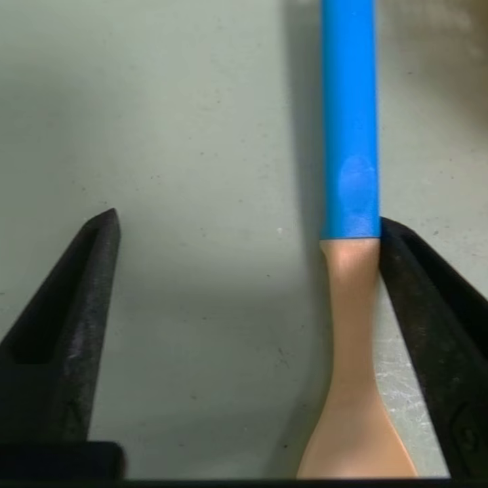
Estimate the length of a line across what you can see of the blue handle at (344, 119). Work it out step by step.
True size ≈ 1.3 cm
Endpoints: (323, 119), (377, 119)
Size in pixels = 377 − 323 = 54 px
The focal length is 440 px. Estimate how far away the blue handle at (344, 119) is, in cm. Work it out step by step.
Depth = focal length × true size ÷ size in pixels = 440 × 1.3 ÷ 54 = 10.6 cm
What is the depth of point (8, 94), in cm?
12.3
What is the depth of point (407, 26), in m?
0.126
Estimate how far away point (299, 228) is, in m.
0.122
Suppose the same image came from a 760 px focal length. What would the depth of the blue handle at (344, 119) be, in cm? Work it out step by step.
Depth = focal length × true size ÷ size in pixels = 760 × 1.3 ÷ 54 = 18.3 cm
